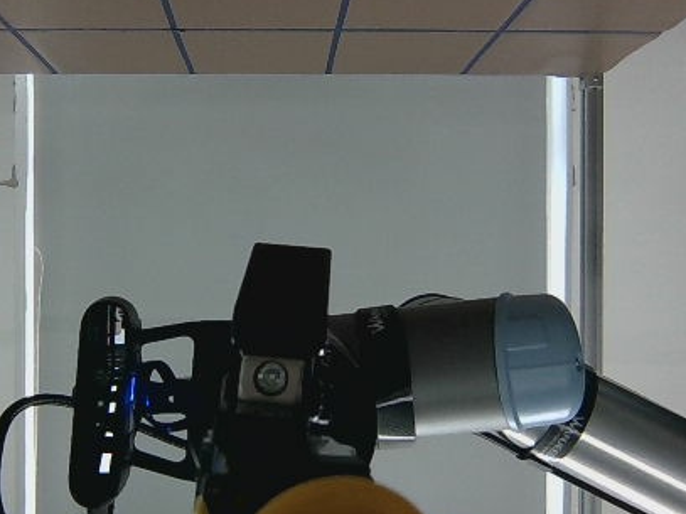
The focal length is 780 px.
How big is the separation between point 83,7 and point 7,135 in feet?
4.673

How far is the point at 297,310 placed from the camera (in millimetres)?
248

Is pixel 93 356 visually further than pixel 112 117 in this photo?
No

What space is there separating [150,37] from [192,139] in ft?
3.854

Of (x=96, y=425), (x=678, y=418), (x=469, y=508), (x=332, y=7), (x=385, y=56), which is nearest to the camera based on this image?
(x=96, y=425)

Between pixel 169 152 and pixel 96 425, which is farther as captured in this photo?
pixel 169 152

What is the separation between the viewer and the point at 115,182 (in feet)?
7.597

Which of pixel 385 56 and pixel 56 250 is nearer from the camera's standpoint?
pixel 385 56

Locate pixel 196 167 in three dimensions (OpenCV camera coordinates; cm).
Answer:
(-44.3, -27.0, 233.3)

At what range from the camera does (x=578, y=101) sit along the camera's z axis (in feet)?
4.699

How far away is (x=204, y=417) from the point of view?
0.994 ft

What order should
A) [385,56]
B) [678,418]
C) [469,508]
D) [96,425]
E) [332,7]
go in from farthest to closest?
[469,508] > [385,56] > [332,7] > [678,418] > [96,425]

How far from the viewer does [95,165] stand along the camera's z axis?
91.10 inches

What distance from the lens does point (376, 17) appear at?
112.4cm

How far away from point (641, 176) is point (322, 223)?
0.960 meters

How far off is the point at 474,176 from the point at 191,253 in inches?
34.78

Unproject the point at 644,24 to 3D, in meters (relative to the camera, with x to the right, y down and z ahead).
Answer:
(0.441, -0.341, 1.194)

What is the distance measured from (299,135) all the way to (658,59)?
43.04 inches

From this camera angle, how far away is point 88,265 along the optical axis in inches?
90.57

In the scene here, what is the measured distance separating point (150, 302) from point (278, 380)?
2.148 meters

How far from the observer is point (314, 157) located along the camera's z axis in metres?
2.359

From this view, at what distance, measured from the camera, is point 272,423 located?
24.5cm

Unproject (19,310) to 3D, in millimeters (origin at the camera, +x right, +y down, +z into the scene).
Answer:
(-973, 162, 2271)
